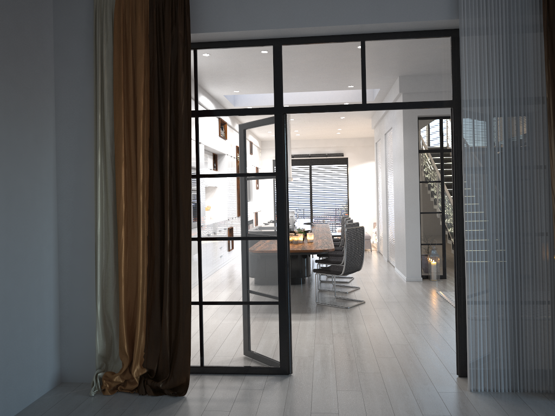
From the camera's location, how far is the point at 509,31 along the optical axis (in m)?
3.46

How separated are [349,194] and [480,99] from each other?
1281cm

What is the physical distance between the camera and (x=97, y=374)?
363 centimetres

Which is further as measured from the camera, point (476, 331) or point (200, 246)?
point (200, 246)

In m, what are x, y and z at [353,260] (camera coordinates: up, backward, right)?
(-0.84, -6.20, 0.98)

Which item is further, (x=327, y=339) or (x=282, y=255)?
(x=327, y=339)

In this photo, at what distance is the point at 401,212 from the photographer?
817cm

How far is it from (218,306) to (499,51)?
113 inches

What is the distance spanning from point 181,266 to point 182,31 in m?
1.75

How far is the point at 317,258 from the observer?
1091cm

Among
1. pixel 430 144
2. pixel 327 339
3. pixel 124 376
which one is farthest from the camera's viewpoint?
pixel 430 144

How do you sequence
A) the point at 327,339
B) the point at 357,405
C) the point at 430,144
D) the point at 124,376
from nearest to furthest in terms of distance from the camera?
the point at 357,405 → the point at 124,376 → the point at 327,339 → the point at 430,144

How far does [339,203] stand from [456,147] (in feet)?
42.5

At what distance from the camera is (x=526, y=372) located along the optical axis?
3420 mm

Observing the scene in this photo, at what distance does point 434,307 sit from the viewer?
602 cm

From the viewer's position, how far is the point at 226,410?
323 cm

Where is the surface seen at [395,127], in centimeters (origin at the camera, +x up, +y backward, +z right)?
(123, -867, 213)

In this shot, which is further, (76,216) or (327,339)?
(327,339)

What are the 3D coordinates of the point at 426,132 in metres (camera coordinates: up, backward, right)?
(1.04, -8.02, 2.48)

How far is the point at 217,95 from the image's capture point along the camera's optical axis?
12.8 ft

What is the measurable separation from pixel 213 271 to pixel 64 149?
5.00ft

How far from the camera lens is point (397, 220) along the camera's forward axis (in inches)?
344

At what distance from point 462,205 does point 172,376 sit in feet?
8.31
